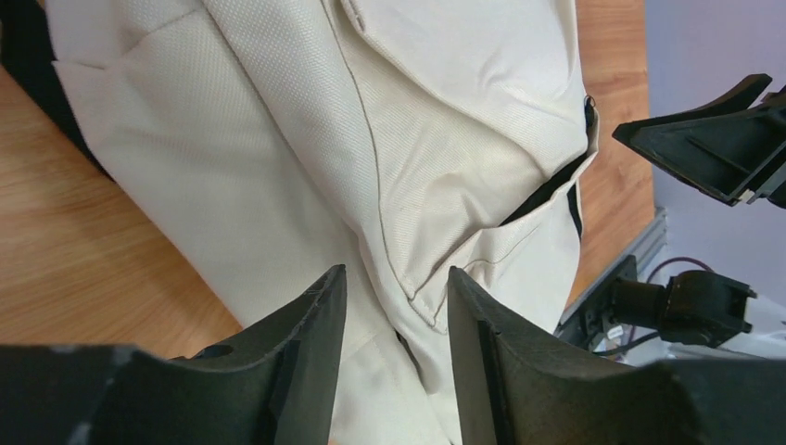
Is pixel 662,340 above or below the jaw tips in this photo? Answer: below
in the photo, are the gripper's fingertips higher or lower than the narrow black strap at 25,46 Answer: lower
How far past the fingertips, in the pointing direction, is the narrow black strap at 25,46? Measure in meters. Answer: 0.071
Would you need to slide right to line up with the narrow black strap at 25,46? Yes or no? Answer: no
